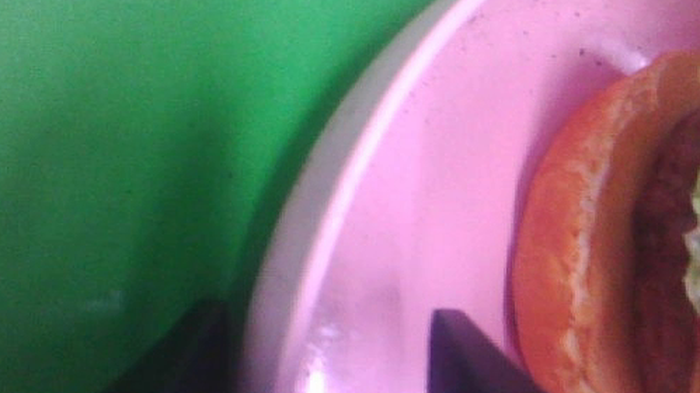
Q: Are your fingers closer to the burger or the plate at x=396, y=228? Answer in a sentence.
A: It would be the plate.
